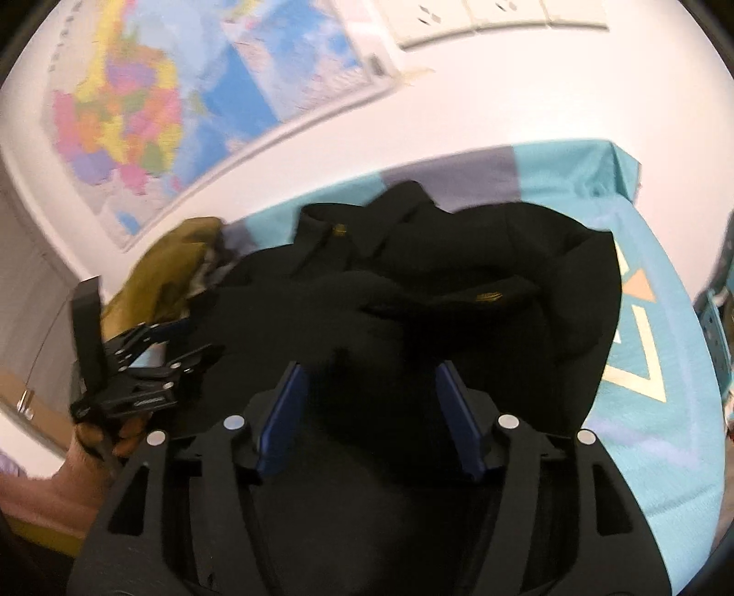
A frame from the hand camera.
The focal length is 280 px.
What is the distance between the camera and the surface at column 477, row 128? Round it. 28 cm
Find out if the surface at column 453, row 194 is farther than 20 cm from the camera yes
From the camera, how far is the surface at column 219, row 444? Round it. 6 cm
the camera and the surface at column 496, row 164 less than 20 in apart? yes
